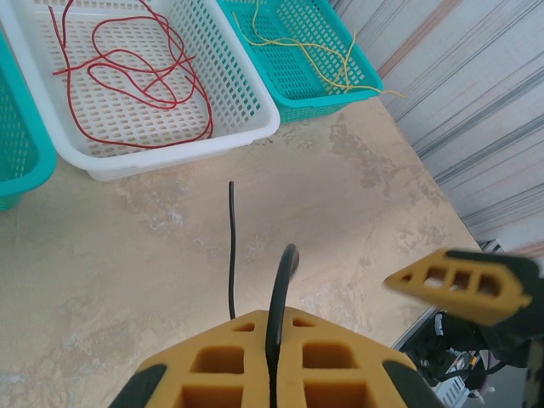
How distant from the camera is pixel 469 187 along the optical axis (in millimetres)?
750

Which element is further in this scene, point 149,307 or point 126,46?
point 126,46

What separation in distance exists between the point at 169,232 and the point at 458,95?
0.670 m

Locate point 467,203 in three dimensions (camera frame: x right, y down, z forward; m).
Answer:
(0.462, 0.004, 0.765)

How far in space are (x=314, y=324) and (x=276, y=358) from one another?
0.016 meters

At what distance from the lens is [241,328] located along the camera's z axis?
0.080 m

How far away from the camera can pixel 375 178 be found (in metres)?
0.645

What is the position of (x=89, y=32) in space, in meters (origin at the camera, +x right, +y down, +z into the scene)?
(-0.263, -0.248, 0.481)

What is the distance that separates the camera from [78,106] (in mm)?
425

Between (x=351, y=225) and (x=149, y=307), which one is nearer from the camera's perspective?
(x=149, y=307)

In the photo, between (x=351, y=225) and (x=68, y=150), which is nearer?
(x=68, y=150)

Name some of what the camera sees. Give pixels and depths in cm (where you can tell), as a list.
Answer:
- mottled beige tabletop (127, 255): 38.2 cm
- thin black cable (232, 246)

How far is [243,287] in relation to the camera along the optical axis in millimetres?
428

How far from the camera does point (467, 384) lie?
52.9 centimetres

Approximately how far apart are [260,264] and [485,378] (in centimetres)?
42.1

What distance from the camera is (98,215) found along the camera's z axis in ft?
1.266

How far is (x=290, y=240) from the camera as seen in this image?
0.493 meters

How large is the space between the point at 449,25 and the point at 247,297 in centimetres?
68.9
